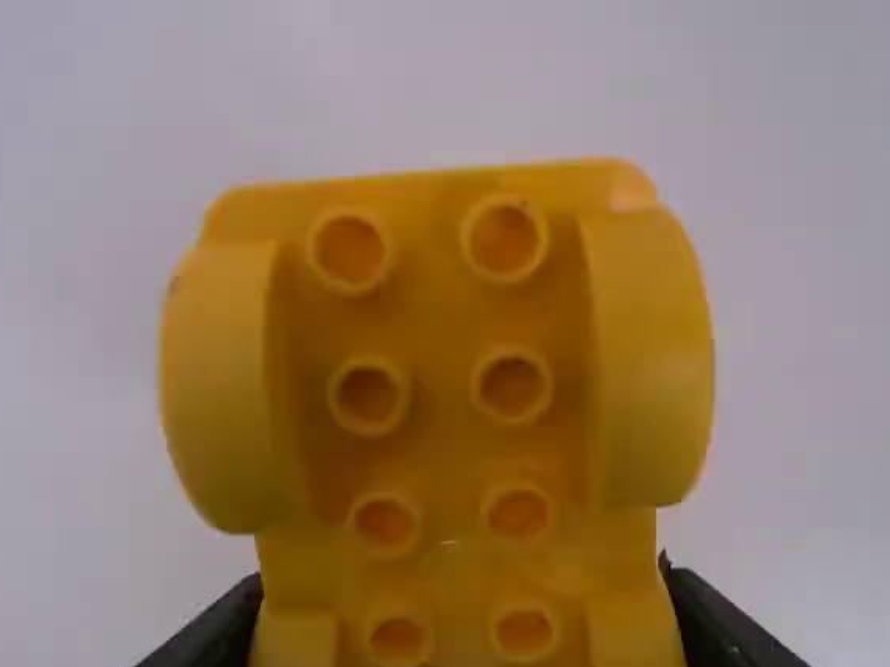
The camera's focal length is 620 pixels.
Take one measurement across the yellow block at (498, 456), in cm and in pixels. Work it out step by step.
Physical span ≈ 5.6 cm
Opposite edges: (171, 456), (703, 456)
Span in the image = 703 - 171 = 532 px
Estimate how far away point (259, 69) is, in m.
0.160
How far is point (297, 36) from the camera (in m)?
0.159
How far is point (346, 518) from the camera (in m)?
0.075
